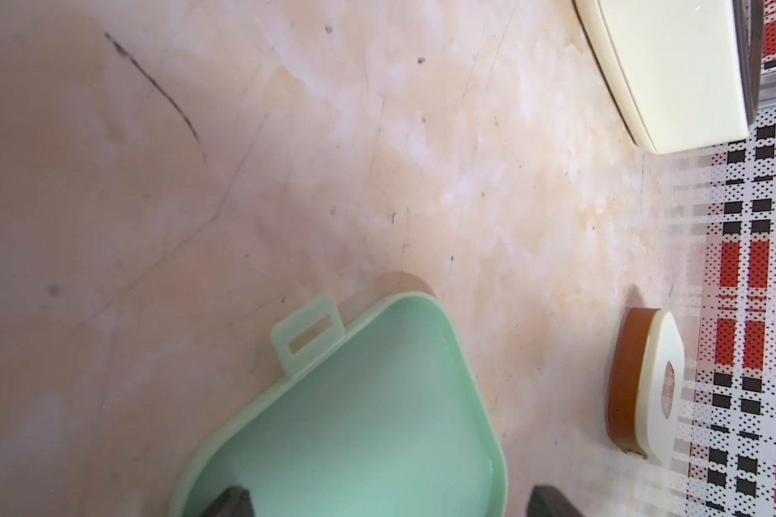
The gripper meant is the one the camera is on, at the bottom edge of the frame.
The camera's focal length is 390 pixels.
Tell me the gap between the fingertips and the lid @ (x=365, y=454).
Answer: Looks like 32 mm.
